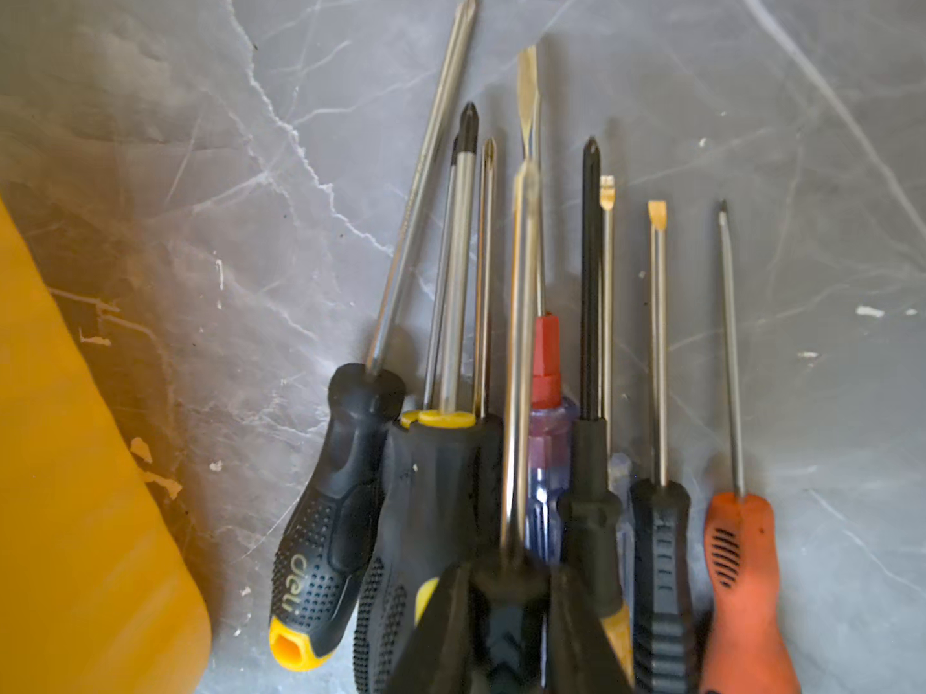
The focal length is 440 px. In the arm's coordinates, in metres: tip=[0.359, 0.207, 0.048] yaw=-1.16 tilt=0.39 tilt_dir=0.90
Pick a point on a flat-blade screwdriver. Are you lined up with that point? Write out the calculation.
Flat-blade screwdriver: at (665, 641)
Where the gripper would land: (495, 588)
Error right in the image ≈ 0.041 m
Error up in the image ≈ -0.027 m
Image right, in the arm's axes = (cos(yaw), sin(yaw)) = (cos(-1.16), sin(-1.16)) = (0.399, -0.917)
Image up, in the arm's axes = (-sin(yaw), cos(yaw)) = (0.917, 0.399)
Move = error right · image right + error up · image up = 0.041 · (0.399, -0.917) + (-0.027) · (0.917, 0.399) = (-0.008, -0.048) m
Target = tip + move = (0.359, 0.207) + (-0.008, -0.048) = (0.351, 0.159) m
Length of the move = √((-0.008)² + (-0.048)²) = 0.049 m
Lined up (within 0.02 m)? 0.049 ≥ 0.02, so no
